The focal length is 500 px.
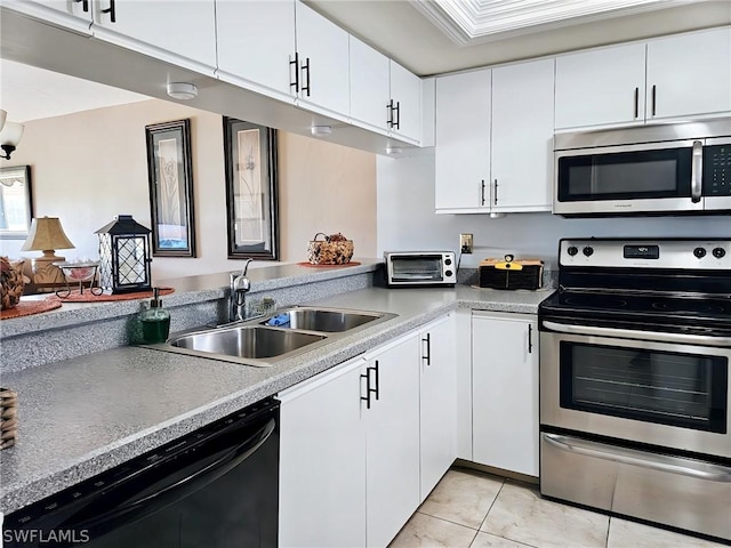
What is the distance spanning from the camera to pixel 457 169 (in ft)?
9.53

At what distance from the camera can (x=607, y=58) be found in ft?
8.12

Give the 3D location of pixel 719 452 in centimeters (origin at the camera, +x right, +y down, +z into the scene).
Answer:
(145, 73, 204)

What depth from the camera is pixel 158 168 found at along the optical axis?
499 cm

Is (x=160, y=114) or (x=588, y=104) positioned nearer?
(x=588, y=104)

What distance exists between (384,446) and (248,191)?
3078mm

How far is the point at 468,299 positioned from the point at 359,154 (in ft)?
5.62

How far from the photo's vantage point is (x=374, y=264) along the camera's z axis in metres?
3.10

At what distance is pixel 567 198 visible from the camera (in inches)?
101

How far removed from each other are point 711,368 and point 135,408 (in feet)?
7.04

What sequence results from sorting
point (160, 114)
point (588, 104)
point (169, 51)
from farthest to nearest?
point (160, 114) → point (588, 104) → point (169, 51)

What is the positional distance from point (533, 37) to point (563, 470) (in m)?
2.07

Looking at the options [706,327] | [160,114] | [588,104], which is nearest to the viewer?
[706,327]

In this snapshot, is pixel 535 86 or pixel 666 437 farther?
pixel 535 86

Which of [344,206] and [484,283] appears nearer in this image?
[484,283]

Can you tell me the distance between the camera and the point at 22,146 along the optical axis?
618cm

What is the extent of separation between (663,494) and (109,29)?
104 inches

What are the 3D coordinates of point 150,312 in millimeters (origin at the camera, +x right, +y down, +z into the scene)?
(-700, 124, 1624)

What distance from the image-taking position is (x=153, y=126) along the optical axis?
4977mm

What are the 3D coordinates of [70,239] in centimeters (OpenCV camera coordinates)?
(-348, -41, 589)

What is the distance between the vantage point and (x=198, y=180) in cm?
472

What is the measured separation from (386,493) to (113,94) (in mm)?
4642

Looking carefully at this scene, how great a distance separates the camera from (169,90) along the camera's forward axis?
5.56 feet
